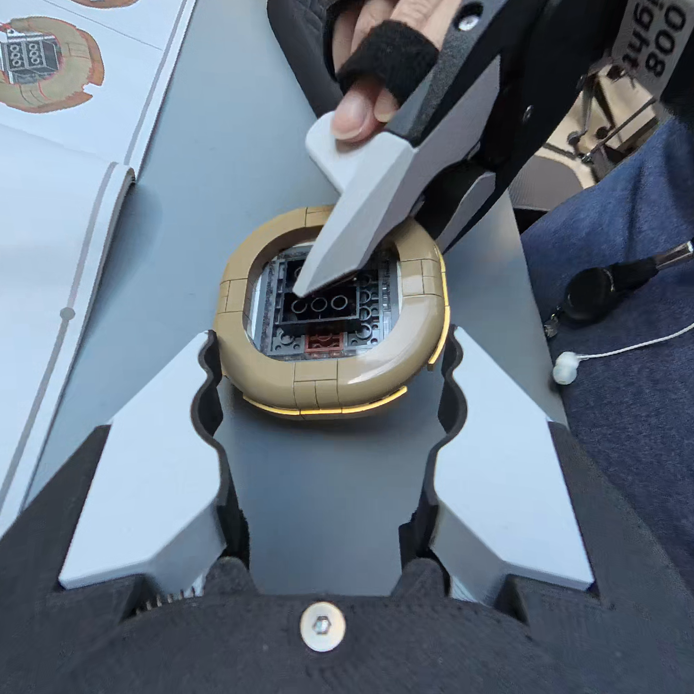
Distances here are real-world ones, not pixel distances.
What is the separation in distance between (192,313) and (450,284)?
0.533 ft

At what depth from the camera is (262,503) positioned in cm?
15.1

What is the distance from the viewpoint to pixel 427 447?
19.6 cm

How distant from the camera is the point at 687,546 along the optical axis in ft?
0.709

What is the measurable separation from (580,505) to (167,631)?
71 millimetres

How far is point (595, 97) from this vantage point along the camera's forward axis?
2553mm

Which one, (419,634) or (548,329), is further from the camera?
(548,329)

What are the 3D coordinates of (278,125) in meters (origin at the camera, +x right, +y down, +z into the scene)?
(-0.044, -0.139, 0.244)

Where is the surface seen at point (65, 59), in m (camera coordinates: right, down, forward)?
(-0.143, -0.145, 0.194)

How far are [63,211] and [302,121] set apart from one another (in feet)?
0.538

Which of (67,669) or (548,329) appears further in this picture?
(548,329)

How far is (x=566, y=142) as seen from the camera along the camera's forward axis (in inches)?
90.31

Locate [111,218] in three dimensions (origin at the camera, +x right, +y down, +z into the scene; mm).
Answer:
(-98, -53, 157)

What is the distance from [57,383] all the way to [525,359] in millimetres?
255

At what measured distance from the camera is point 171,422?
87 mm

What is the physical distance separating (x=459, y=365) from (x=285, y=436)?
0.292 ft

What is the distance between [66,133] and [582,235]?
0.307 meters

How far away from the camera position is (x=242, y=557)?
13.9cm

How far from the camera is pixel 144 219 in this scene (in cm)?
17.9

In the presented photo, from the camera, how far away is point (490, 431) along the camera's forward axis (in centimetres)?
8.6
